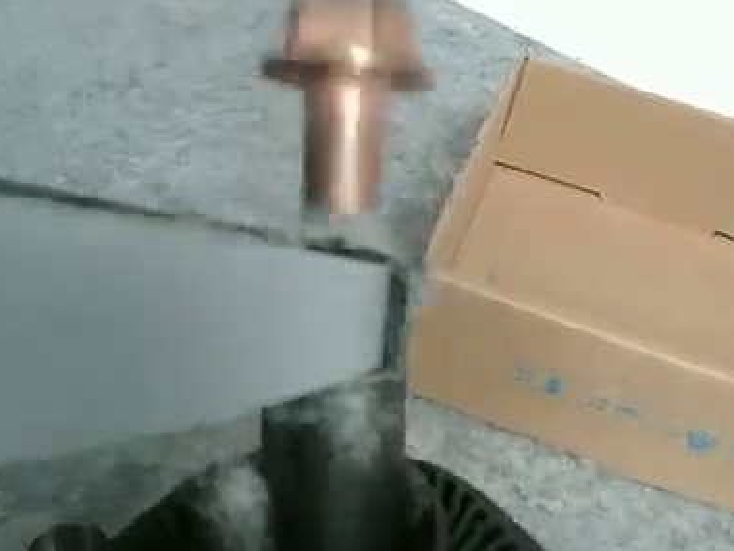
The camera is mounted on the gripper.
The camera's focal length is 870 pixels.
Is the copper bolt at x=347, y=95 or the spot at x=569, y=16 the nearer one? the copper bolt at x=347, y=95
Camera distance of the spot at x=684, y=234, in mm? 369 mm
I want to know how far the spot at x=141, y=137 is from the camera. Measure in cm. 36.2 cm
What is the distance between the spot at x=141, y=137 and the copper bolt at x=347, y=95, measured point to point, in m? 0.278 m
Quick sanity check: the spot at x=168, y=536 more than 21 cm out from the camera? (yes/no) no
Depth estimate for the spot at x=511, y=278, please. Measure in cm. 32.8 cm
